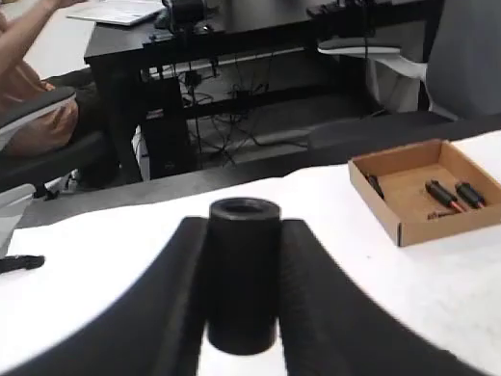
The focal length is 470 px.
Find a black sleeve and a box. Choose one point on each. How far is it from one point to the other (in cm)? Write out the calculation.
Black sleeve: at (243, 284), depth ≈ 10.6 cm
Box: at (431, 223), depth ≈ 58.4 cm
Gap in the image plane ≈ 24.8 cm
Depth gap = 58.4 − 10.6 = 47.8 cm
Straight-line distance = √(gap in the image plane² + depth gap²) = √(24.8² + 47.8²) = 53.9 cm
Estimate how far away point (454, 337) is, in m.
0.48
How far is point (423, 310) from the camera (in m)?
0.51
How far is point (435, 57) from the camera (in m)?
1.40
